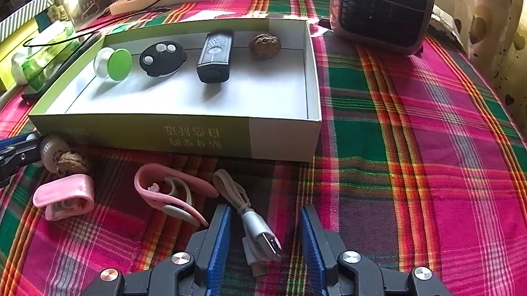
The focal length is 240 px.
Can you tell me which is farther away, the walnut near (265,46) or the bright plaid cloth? the walnut
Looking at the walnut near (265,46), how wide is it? 2.9 cm
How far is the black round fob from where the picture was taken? 20.8 cm
